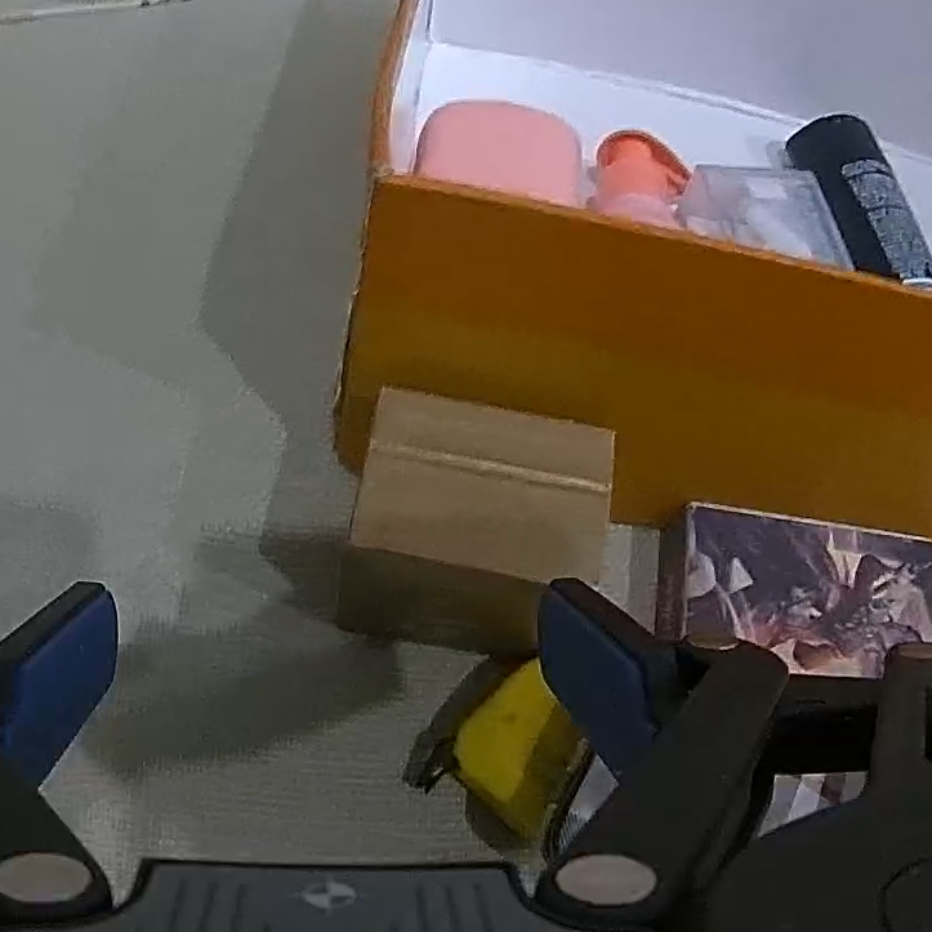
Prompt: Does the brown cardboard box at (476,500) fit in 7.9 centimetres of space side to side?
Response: Yes

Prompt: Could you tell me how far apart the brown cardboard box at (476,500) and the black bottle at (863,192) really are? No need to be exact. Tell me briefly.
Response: Approximately 22 centimetres.

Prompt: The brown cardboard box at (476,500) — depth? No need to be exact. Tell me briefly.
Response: 22 centimetres from the camera.

